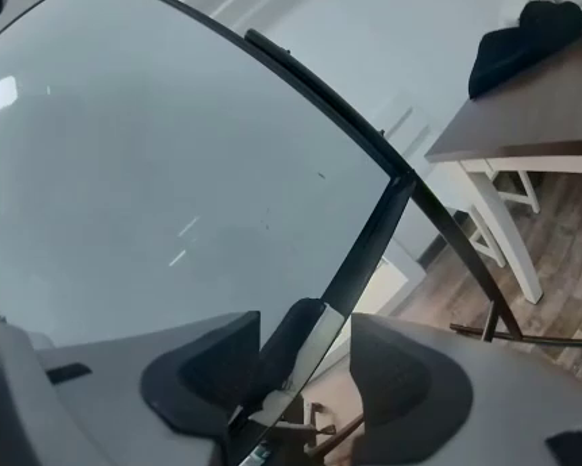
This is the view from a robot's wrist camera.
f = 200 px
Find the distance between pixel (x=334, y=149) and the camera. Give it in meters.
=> 0.251 m
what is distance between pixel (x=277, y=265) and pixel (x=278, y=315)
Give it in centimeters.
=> 5.2 cm
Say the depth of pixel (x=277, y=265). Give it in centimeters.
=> 21.2 cm
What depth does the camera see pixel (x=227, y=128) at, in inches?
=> 8.5 in
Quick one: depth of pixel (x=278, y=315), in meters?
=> 0.206 m
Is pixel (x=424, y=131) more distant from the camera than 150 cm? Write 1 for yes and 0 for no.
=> 0
